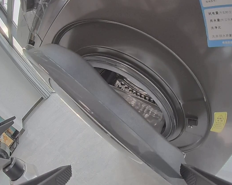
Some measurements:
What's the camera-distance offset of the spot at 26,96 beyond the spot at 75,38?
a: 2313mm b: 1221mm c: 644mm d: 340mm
a

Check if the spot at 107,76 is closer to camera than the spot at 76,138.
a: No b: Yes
b

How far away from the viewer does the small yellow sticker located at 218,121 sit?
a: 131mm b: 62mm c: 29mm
a

